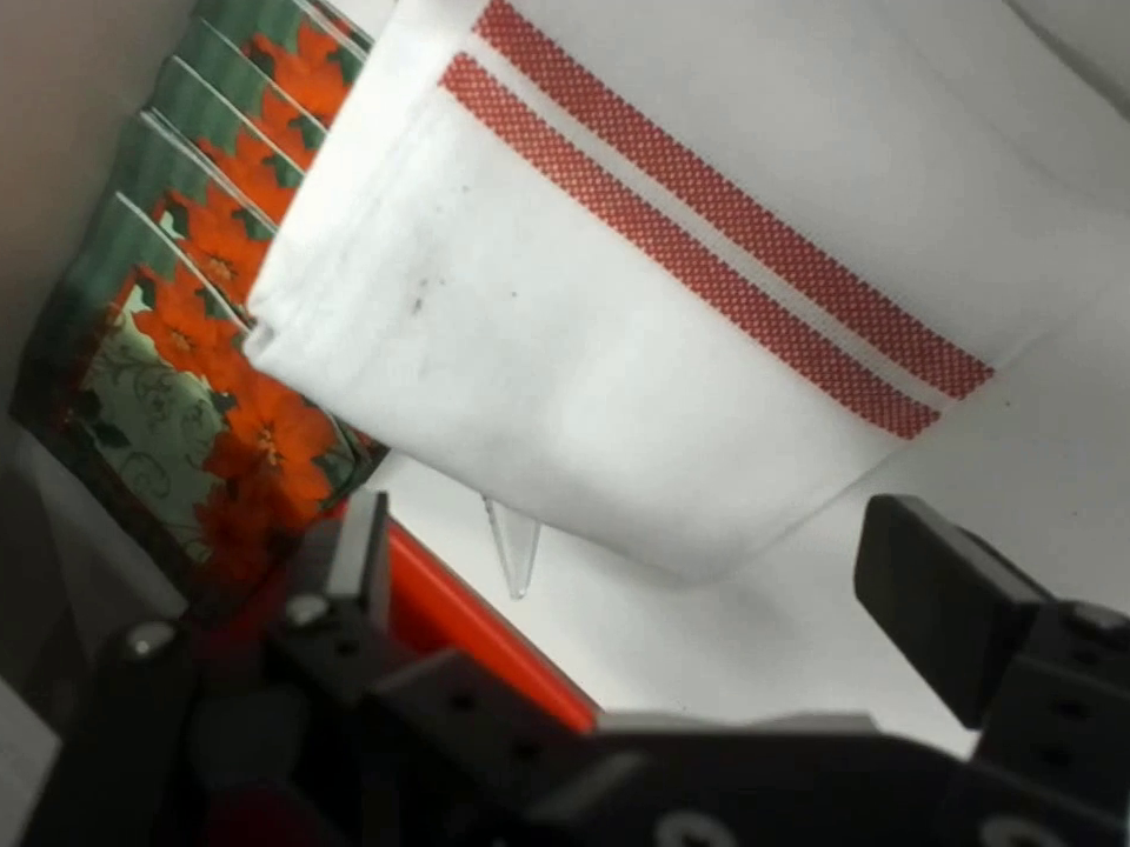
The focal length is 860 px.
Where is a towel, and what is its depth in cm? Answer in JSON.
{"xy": [677, 242], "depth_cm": 19.6}
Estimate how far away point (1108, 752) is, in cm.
8.5
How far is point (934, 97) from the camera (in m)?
0.177
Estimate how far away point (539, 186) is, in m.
0.192
